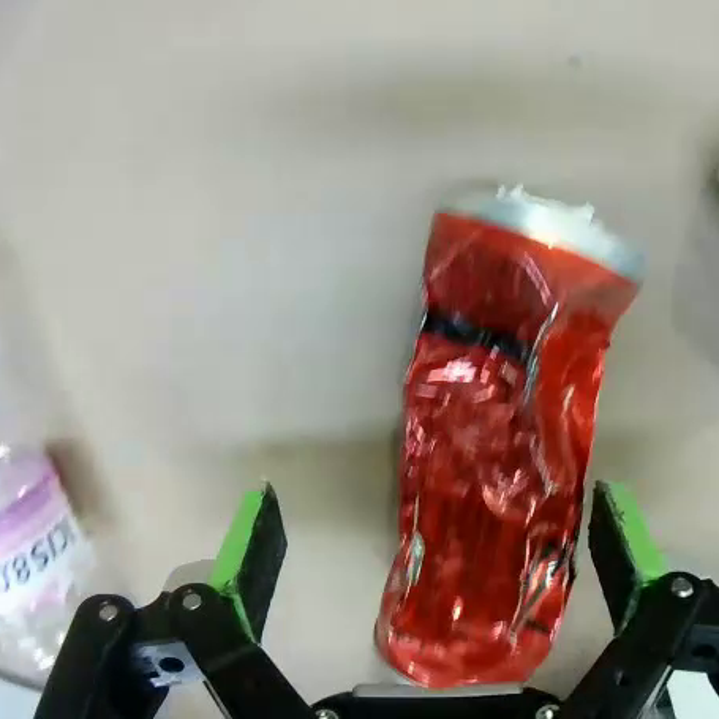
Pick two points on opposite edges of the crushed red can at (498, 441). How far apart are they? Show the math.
Actual size ≈ 4.5 cm
Edge pixels: (401, 425), (590, 457)
Size in pixels = √((590 − 401)² + (457 − 425)²) = 192 px
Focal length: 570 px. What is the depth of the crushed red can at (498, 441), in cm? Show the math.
Distance from the camera = focal length × actual size / size in pixels = 570 × 4.5 / 192 = 13.4 cm
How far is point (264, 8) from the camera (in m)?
0.132
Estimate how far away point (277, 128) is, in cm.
14.1
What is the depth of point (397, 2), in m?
0.133
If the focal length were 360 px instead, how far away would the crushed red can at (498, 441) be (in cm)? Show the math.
Distance from the camera = focal length × actual size / size in pixels = 360 × 4.5 / 192 = 8.4 cm
